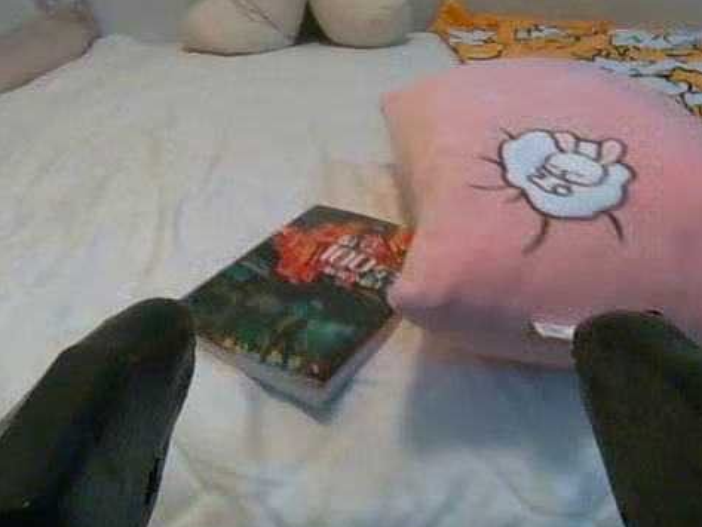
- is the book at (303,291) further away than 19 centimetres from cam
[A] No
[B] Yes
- [B]
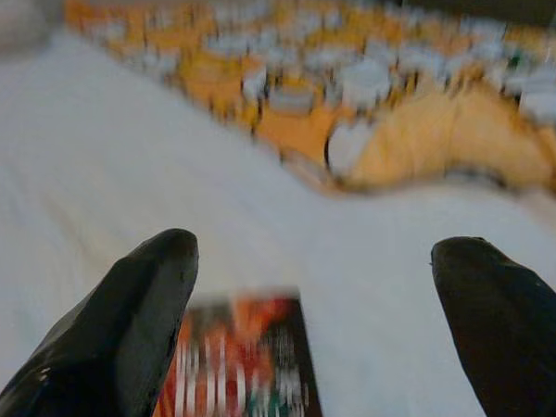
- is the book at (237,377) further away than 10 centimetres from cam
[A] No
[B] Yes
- [B]
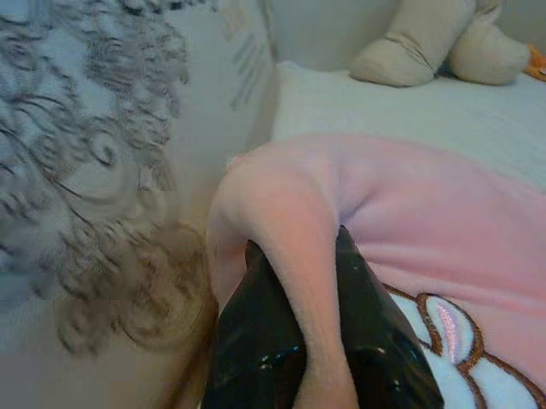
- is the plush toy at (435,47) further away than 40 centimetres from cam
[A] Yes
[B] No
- [A]
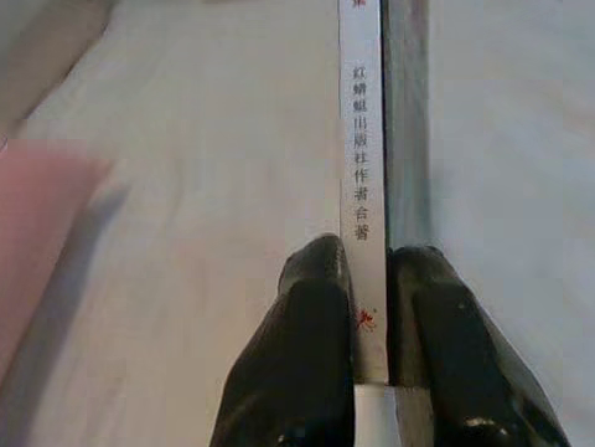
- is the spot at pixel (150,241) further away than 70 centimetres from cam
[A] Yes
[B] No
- [B]
